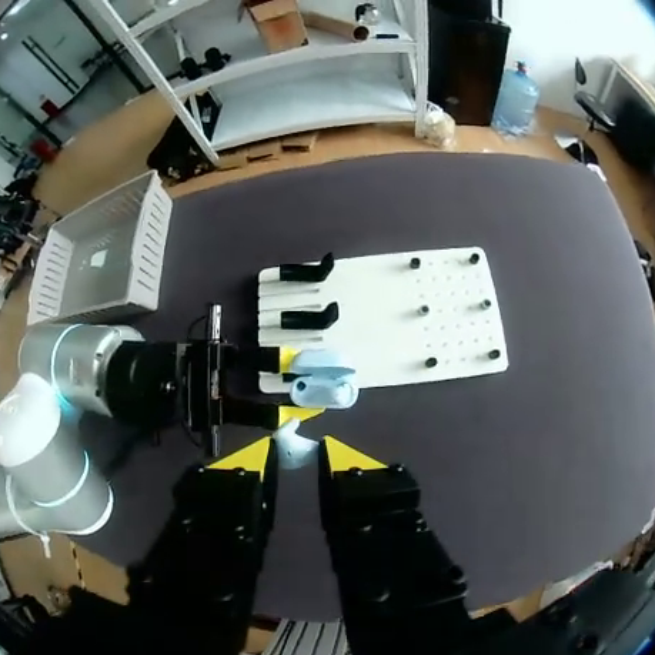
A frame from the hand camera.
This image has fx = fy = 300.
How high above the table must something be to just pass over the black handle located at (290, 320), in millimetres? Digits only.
42

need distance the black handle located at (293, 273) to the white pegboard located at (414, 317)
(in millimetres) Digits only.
152

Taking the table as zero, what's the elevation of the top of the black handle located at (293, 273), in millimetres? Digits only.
43

